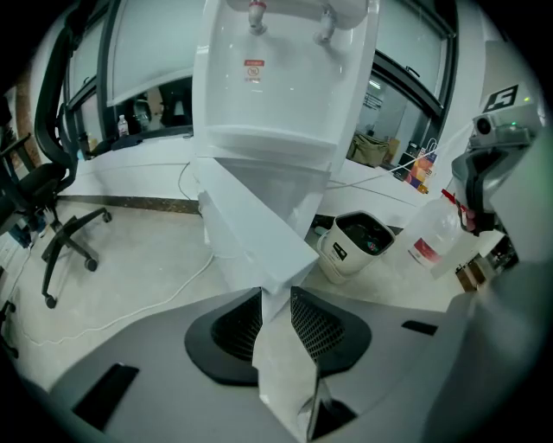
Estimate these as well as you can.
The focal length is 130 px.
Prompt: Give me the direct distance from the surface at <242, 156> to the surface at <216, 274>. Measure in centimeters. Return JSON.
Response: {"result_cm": 41.6}

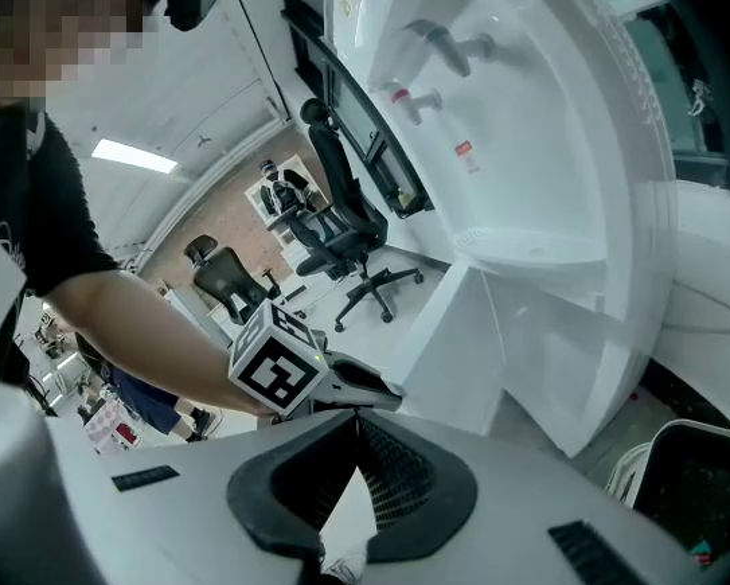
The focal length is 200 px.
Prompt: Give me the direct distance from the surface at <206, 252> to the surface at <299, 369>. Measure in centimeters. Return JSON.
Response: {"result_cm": 183.9}

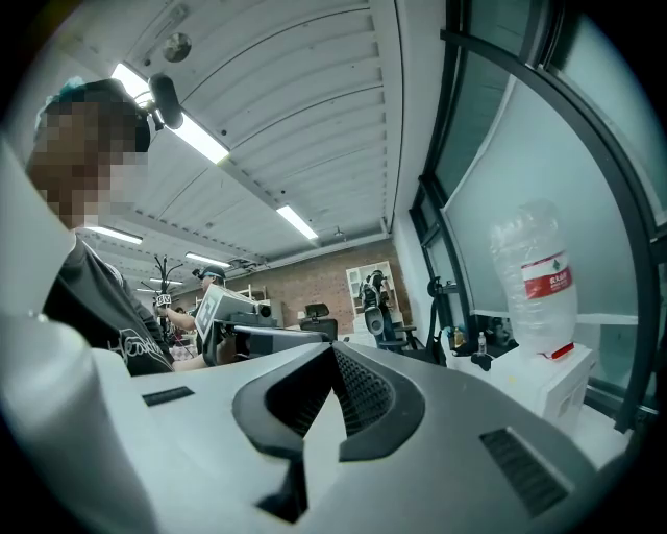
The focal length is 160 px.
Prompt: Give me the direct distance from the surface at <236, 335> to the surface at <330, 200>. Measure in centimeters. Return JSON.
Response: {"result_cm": 275.6}

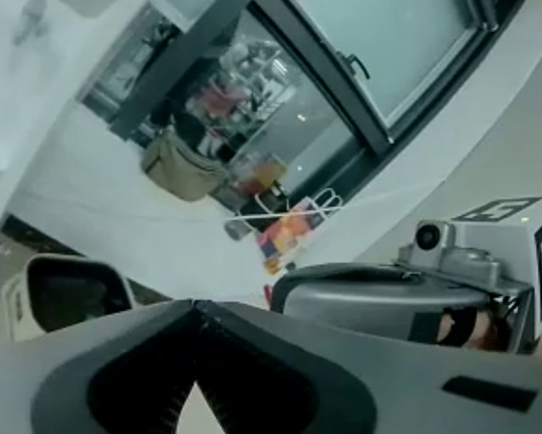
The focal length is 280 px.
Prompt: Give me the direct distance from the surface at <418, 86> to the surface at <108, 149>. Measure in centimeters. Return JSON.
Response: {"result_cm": 134.1}

